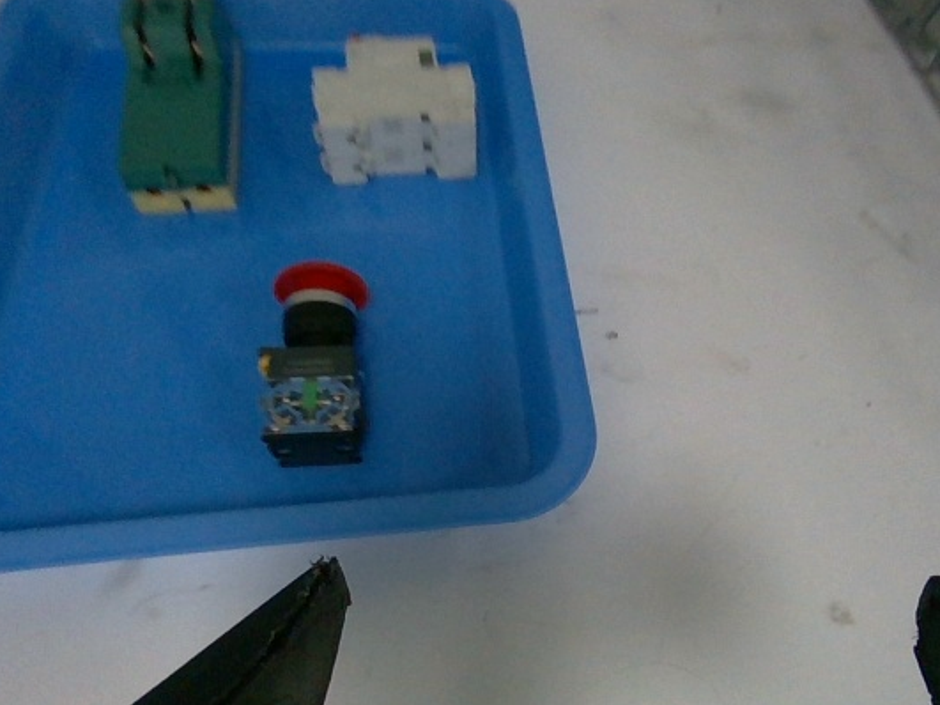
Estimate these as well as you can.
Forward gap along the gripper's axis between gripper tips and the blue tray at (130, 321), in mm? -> ~213 mm.
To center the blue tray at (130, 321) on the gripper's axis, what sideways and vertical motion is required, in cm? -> Left by 19.7 cm, down by 4.7 cm.
